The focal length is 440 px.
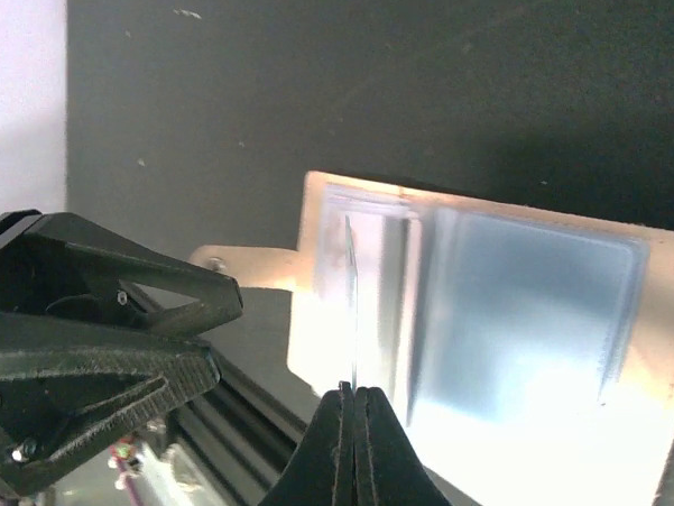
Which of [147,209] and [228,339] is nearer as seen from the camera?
[228,339]

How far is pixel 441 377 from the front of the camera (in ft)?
0.527

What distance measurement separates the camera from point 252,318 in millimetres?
262

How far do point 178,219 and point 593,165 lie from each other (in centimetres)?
27.6

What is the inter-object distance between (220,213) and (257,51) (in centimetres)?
9.9

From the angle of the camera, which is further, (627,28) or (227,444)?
(227,444)

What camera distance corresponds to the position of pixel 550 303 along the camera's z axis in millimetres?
133

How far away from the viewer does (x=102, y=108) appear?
439 mm

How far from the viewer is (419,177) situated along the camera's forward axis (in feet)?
0.560

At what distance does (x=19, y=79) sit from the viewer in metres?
0.550

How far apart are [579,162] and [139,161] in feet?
1.141

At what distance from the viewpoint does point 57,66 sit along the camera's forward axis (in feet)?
1.862

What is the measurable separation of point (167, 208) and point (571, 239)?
0.292 metres

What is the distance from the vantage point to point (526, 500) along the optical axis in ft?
0.459

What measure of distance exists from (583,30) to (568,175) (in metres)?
0.042

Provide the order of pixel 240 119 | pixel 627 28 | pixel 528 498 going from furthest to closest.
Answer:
pixel 240 119 > pixel 528 498 > pixel 627 28

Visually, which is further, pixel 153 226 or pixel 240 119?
pixel 153 226

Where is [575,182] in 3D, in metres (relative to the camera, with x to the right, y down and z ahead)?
(0.072, -0.021, 0.130)

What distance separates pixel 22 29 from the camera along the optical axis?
1.772 ft

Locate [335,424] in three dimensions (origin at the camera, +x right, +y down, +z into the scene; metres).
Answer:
(0.000, 0.029, 0.073)

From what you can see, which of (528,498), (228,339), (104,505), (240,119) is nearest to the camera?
(528,498)

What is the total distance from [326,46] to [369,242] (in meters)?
0.096

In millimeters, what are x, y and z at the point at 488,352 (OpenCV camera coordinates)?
(51, 34, 147)
